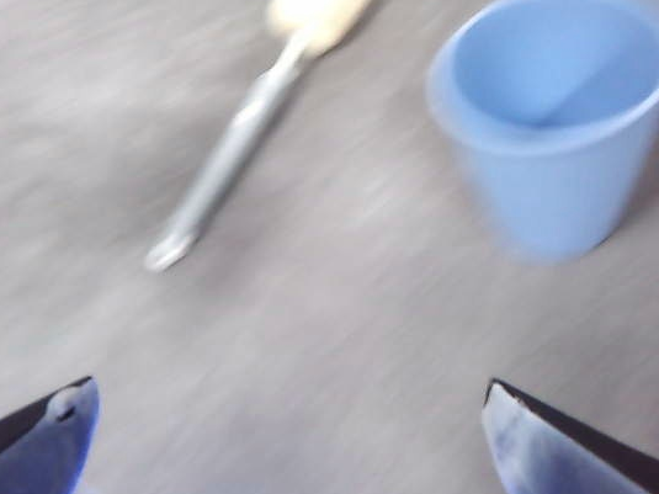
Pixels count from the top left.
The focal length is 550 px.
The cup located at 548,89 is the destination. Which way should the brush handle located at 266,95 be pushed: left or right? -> Right
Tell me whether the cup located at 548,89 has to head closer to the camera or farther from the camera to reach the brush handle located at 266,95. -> Farther
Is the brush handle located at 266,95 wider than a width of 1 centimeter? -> Yes
